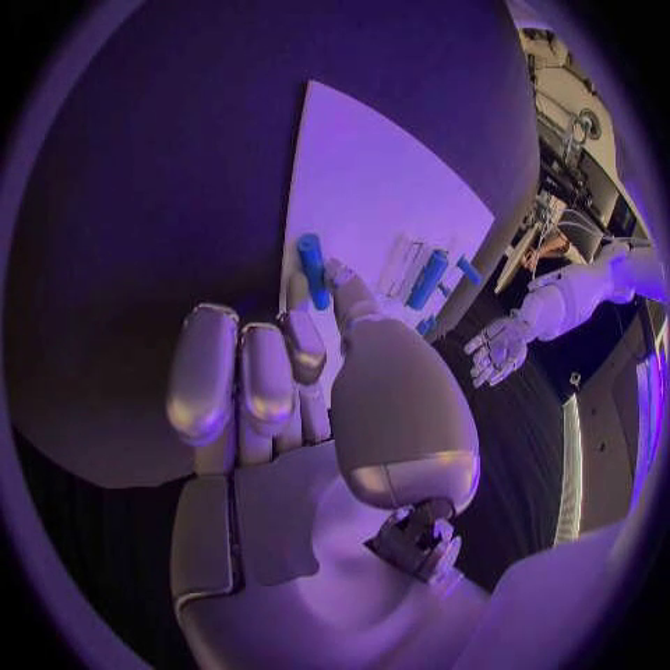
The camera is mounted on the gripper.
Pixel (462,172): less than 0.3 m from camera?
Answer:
Yep.
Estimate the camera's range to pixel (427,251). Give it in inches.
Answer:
6.8
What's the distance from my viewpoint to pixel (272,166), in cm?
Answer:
8.0
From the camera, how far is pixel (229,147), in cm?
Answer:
6.3
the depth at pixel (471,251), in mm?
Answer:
277
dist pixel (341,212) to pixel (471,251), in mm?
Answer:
305
